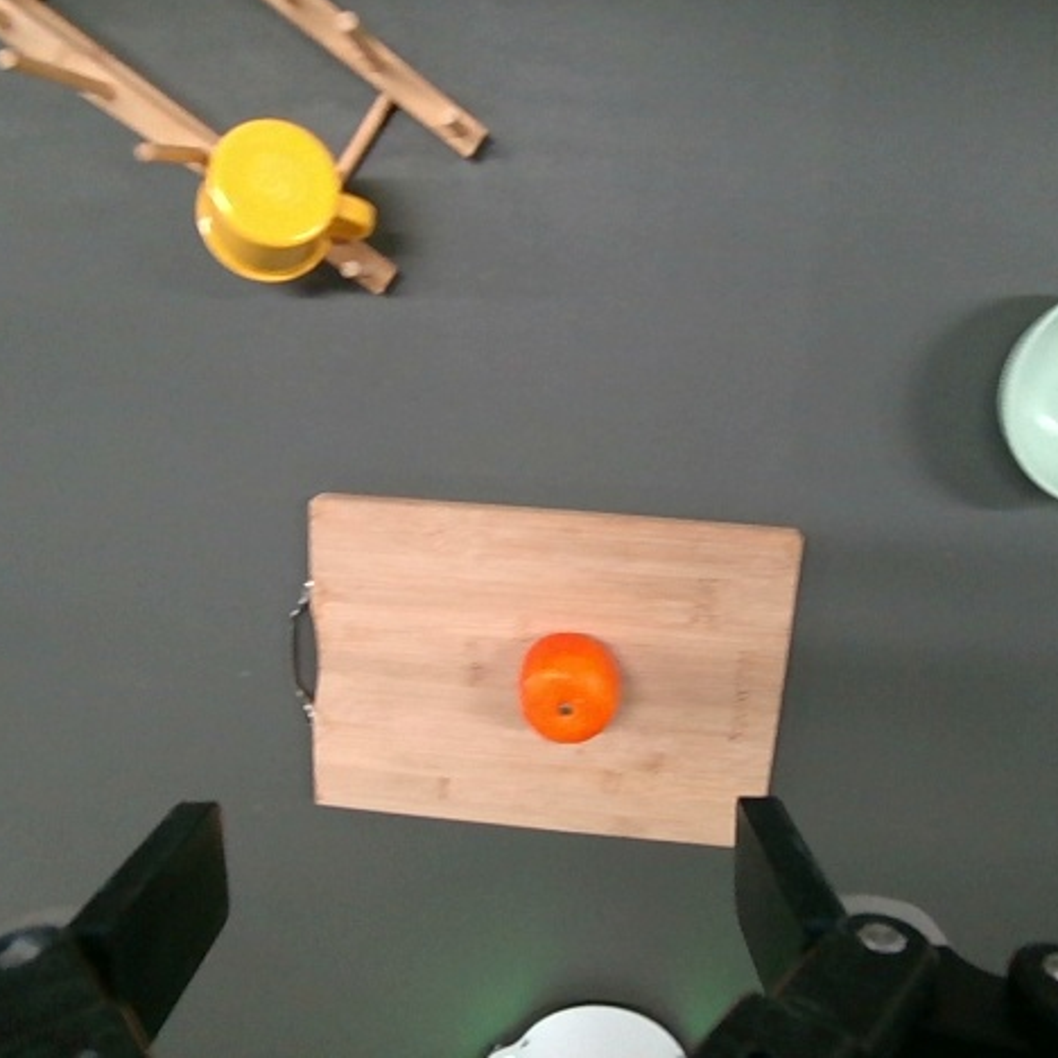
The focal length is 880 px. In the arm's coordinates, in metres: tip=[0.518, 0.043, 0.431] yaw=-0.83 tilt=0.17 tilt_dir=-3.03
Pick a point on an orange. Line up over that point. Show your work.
Orange: at (568, 668)
Going straight down, the gripper lands at: (588, 469)
Error right in the picture ≈ -0.011 m
Error up in the picture ≈ -0.119 m
Picture right, in the arm's axes = (cos(yaw), sin(yaw)) = (cos(-0.83), sin(-0.83)) = (0.675, -0.738)
Picture up, in the arm's axes = (-sin(yaw), cos(yaw)) = (0.738, 0.675)
Move = error right × picture right + error up × picture up = -0.011 × (0.675, -0.738) + (-0.119) × (0.738, 0.675) = (-0.095, -0.072) m
Goal = tip + move = (0.518, 0.043) + (-0.095, -0.072) = (0.423, -0.029) m
Length of the move = √((-0.095)² + (-0.072)²) = 0.119 m
Lined up before moving (within 0.02 m)? 0.119 ≥ 0.02, so no
